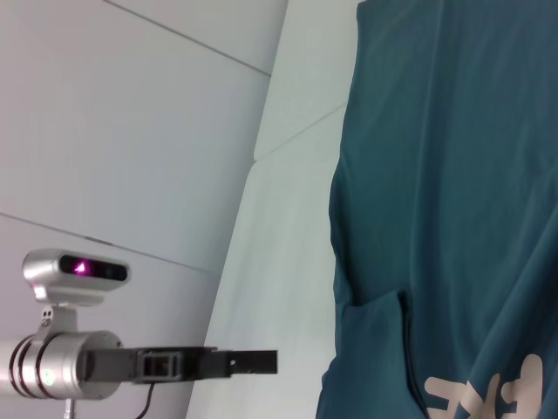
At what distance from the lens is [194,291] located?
3.169ft

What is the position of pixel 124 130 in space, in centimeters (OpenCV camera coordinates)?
(-28.2, -14.4, 93.6)

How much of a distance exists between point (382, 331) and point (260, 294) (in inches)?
13.17

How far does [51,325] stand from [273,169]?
464 millimetres

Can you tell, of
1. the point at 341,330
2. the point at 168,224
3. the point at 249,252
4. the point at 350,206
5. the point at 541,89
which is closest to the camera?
the point at 541,89

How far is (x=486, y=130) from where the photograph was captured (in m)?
0.411

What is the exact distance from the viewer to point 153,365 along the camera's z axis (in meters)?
0.390

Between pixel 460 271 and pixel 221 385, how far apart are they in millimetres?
486

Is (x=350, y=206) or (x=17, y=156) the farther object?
(x=17, y=156)

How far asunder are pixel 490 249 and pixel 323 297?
23.1 cm

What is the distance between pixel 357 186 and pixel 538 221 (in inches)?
9.46

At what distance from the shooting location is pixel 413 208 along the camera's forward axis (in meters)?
0.452

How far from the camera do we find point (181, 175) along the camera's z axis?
38.22 inches

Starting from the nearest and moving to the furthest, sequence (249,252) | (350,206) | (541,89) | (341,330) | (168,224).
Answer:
(541,89) < (341,330) < (350,206) < (249,252) < (168,224)

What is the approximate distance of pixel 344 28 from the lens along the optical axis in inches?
29.50

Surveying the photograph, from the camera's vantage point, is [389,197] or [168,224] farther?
[168,224]

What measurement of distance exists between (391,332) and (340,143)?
0.272m

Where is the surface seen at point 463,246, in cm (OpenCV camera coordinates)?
(13.3, 2.6, 39.5)

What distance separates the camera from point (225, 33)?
102.4 centimetres

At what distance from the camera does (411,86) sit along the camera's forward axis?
52.9 centimetres

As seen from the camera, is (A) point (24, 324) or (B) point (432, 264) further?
(A) point (24, 324)

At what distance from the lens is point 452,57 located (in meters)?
0.480

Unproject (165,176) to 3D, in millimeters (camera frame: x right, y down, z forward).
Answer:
(-216, -64, 959)
